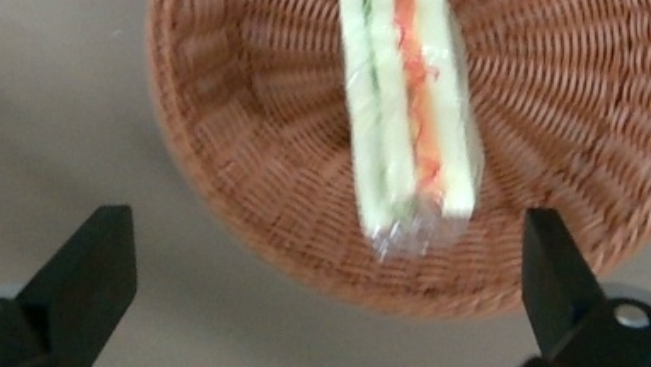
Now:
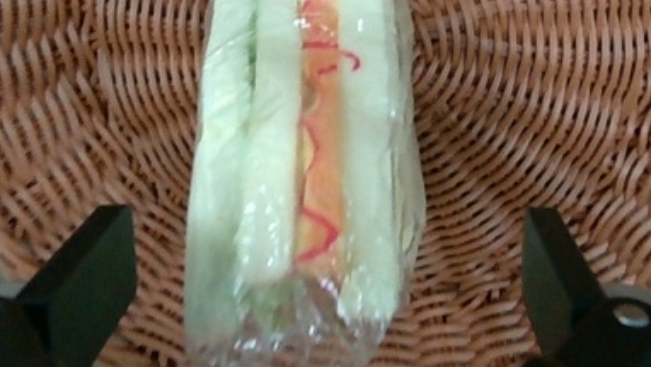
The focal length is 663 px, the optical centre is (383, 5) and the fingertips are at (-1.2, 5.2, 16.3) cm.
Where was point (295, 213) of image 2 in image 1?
[414, 162]
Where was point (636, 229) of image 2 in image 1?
[624, 155]
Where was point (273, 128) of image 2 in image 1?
[395, 118]
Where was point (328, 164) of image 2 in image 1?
[427, 135]
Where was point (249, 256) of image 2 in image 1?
[395, 186]
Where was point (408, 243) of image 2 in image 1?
[478, 172]
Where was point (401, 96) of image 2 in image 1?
[463, 92]
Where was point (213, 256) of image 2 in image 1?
[373, 188]
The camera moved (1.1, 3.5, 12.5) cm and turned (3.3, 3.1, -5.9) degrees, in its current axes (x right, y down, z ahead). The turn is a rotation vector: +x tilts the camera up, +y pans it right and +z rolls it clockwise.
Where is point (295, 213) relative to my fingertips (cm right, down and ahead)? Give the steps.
Same point in image 1: (414, 162)
Lens distortion: small
Corrected for the turn = (414, 162) rotated by (-3.3, -3.1, 5.9) degrees = (360, 203)
Shift in x = 360 - 295 = 65 px
Pixels from centre = 360 - 383 = -23 px
Depth = (focal length * move right - pixels from centre * move ahead) / shift = (663 * 1.1 - (-23) * 12.5) / 65 = (729.3 - (-287.5)) / 65 = 1016.8 / 65 = 15.6 cm
Right of the camera = (x - centre x) * depth / focal length = (295 - 383) * 15.6 / 663 = -2.1 cm
Down from the camera = (y - centre y) * depth / focal length = (213 - 5) * 15.6 / 663 = 4.9 cm
Offset = (right, down, depth) - fingertips = (-2.1, 4.9, 15.6) - (-1.2, 5.2, 16.3) = (-0.9, -0.3, -0.7) cm
Between the fingers? yes
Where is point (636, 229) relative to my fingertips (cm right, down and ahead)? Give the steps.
Same point in image 1: (624, 155)
Lens distortion: small
Corrected for the turn = (624, 155) rotated by (-3.3, -3.1, 5.9) degrees = (569, 215)
Shift in x = 569 - 636 = -67 px
Pixels from centre = 569 - 383 = 186 px
Depth = (focal length * move right - pixels from centre * move ahead) / shift = (663 * 1.1 - 186 * 12.5) / (-67) = (729.3 - 2325) / (-67) = -1595.7 / (-67) = 23.8 cm
Right of the camera = (x - centre x) * depth / focal length = (636 - 383) * 23.8 / 663 = 9.1 cm
Down from the camera = (y - centre y) * depth / focal length = (229 - 5) * 23.8 / 663 = 8.0 cm
Offset = (right, down, depth) - fingertips = (9.1, 8.0, 23.8) - (-1.2, 5.2, 16.3) = (10.3, 2.8, 7.5) cm
Between the fingers? no
